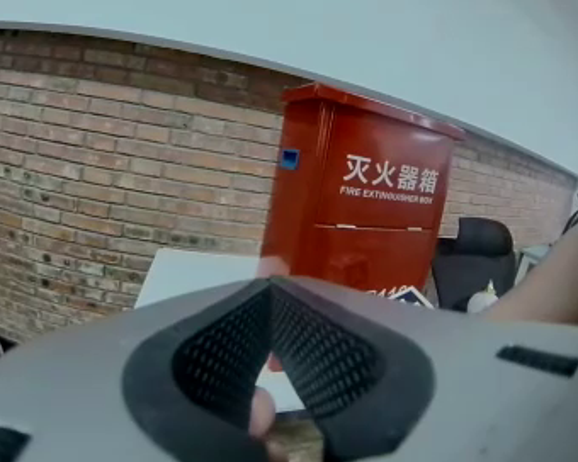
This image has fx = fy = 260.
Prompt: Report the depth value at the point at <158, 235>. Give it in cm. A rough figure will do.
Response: 85 centimeters

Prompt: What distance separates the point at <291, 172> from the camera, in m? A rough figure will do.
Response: 0.45 meters

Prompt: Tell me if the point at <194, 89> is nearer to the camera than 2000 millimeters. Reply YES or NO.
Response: YES

